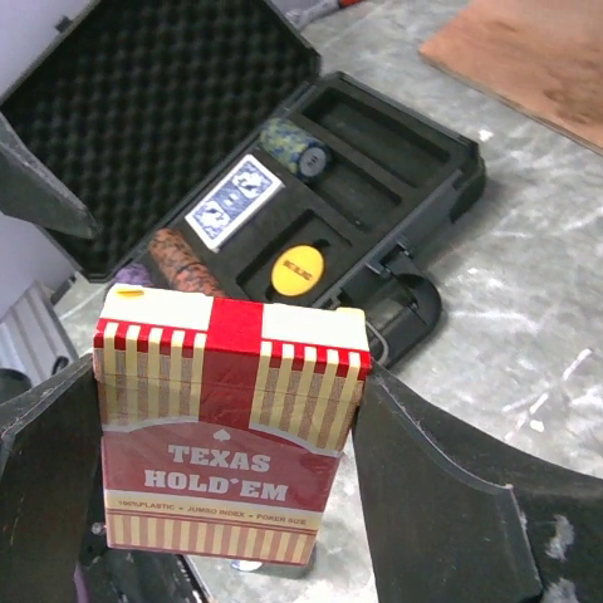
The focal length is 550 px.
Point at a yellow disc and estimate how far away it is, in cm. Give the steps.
Pixel: (300, 263)
Opposite edges: (277, 291), (317, 251)
Apparent span = sqrt((317 - 277)**2 + (291 - 251)**2) = 57 px
Physical span ~ 4.8 cm
Distance from the camera = focal length * physical span / apparent span = 550 * 4.8 / 57 = 46.3 cm
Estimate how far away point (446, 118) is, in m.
0.51
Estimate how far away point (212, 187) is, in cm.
55.5
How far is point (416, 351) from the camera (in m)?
0.42
